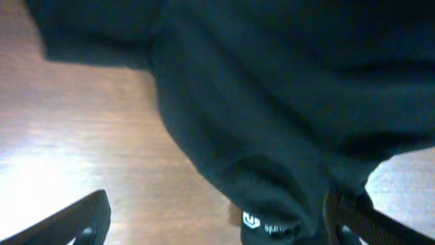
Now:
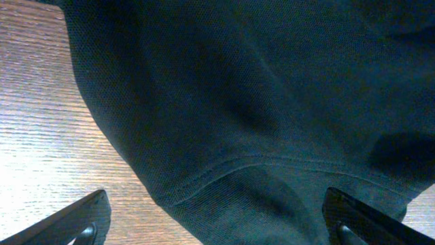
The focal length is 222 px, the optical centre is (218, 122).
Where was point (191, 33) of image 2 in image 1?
[217, 75]
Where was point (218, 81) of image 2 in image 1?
[234, 100]
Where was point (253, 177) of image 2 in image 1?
[260, 159]
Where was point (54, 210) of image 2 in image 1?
[141, 181]
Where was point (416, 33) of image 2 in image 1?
[368, 59]
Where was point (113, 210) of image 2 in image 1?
[174, 181]
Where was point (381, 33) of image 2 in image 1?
[342, 61]
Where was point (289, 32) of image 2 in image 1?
[277, 67]
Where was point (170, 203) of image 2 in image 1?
[209, 174]
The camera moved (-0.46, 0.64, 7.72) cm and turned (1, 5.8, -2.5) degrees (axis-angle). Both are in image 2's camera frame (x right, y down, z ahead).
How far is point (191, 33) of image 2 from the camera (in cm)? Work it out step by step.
Match in image 1: (217, 75)
Lens distortion: small
Without the rotation = (217, 75) rotated by (-1, -5.8, 2.5) degrees = (196, 78)
Disparity in y = 78 − 33 = 45 px
Pixels from centre = 78 − 122 = -44 px
Depth = (focal length × move down − pixels from centre × move ahead) / disparity = (222 × 0.64 − (-44) × 7.72) / 45 = (142.08 − (-339.68)) / 45 = 481.76 / 45 = 10.7 cm
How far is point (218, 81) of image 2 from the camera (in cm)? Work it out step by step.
Match in image 1: (234, 100)
Lens distortion: small
Without the rotation = (234, 100) rotated by (-1, -5.8, 2.5) degrees = (212, 104)
Disparity in y = 104 − 81 = 23 px
Pixels from centre = 104 − 122 = -18 px
Depth = (focal length × move down − pixels from centre × move ahead) / disparity = (222 × 0.64 − (-18) × 7.72) / 23 = (142.08 − (-138.96)) / 23 = 281.04 / 23 = 12.2 cm
